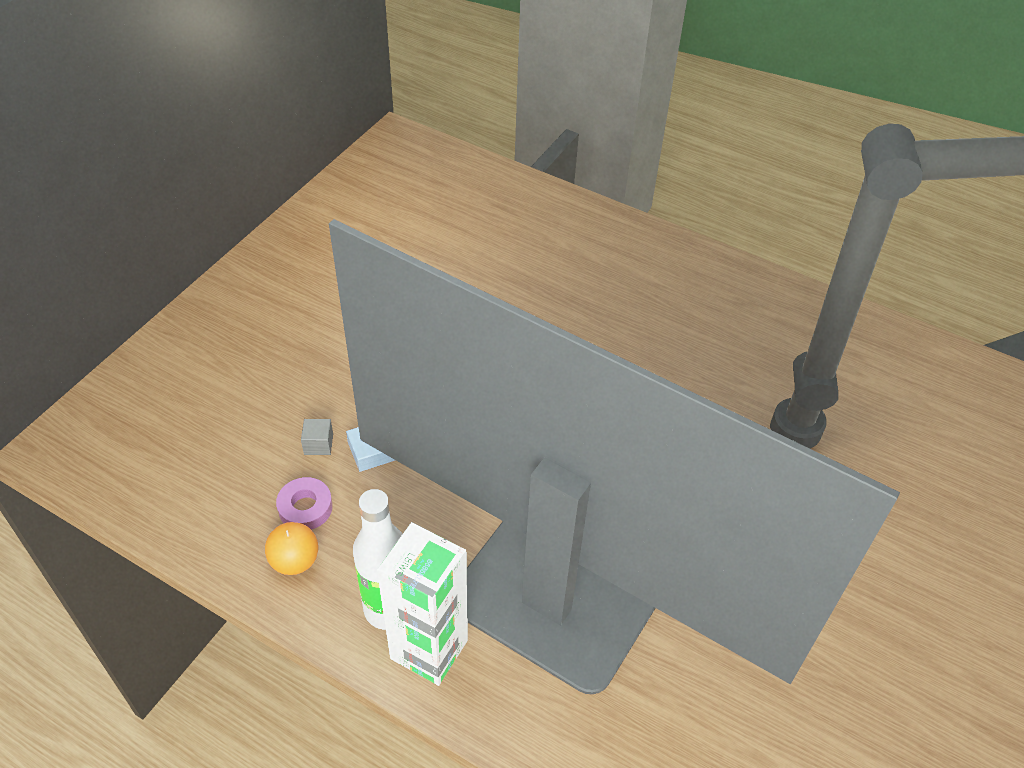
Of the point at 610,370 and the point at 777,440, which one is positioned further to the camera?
the point at 610,370

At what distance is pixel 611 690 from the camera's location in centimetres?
116.8

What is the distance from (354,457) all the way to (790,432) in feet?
1.925

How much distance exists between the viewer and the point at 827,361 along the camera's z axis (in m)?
1.271

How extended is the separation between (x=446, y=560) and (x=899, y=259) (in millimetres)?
2274

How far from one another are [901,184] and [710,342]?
1.657 feet

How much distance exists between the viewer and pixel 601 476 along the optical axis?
99.8cm

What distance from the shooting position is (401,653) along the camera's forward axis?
3.785ft

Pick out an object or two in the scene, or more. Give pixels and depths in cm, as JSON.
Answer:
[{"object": "block", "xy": [317, 437], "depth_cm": 134.2}, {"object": "box", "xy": [424, 602], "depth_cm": 102.1}]

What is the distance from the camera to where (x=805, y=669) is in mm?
1191

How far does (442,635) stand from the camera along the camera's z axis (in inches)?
42.97

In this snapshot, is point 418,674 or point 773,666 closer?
point 773,666

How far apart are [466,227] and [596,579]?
0.674m

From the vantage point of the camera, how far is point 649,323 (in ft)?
5.052

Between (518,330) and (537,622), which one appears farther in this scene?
(537,622)

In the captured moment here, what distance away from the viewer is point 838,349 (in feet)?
4.119

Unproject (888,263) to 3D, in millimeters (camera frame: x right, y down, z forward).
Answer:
(1071, -343, 2894)

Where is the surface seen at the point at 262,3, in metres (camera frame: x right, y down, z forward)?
(-0.354, -0.541, 1.446)
